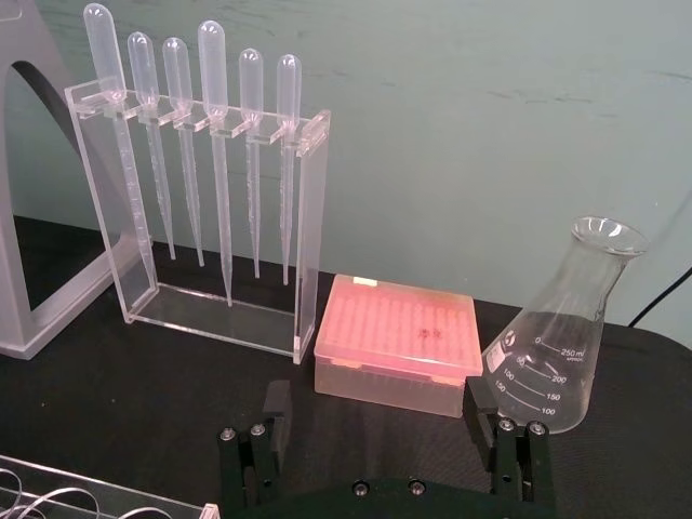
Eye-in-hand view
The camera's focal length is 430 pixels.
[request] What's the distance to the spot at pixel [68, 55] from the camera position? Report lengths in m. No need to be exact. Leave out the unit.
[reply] 0.66
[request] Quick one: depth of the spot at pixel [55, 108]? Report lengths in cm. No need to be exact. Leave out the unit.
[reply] 31
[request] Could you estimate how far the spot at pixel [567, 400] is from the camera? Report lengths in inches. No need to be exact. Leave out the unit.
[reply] 10
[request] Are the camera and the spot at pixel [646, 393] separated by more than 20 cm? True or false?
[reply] true
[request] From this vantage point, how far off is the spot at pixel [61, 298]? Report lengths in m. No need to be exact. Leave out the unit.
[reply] 0.36
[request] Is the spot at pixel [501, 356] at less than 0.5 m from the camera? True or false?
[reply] true
